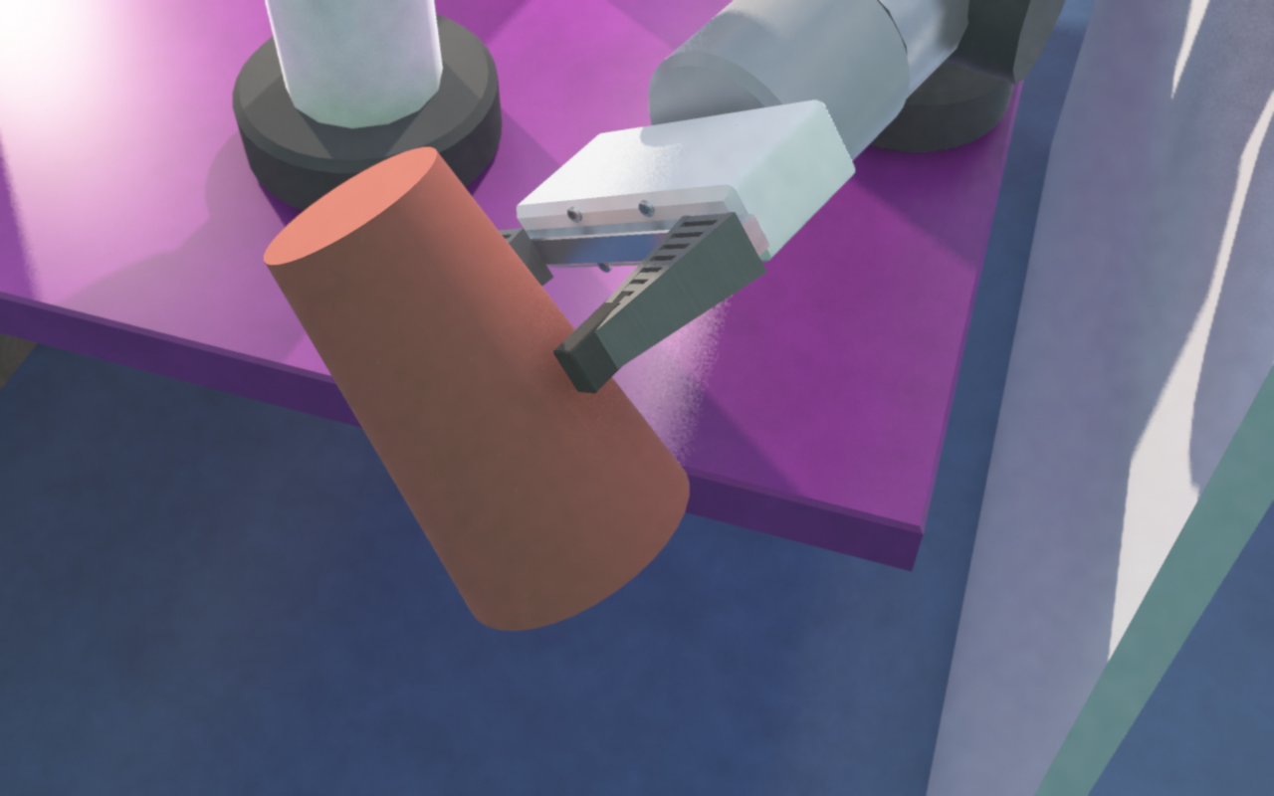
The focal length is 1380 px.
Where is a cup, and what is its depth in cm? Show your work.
Pixel: (476, 395)
Opposite edges: (340, 185), (612, 593)
Size in the image = sqrt((612 - 340)**2 + (593 - 185)**2) = 490 px
Physical size ~ 12.8 cm
Distance from the camera = focal length * physical size / size in the image = 1380 * 12.8 / 490 = 36.0 cm
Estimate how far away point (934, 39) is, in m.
0.439
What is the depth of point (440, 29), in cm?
64.7
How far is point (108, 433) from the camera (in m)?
1.439
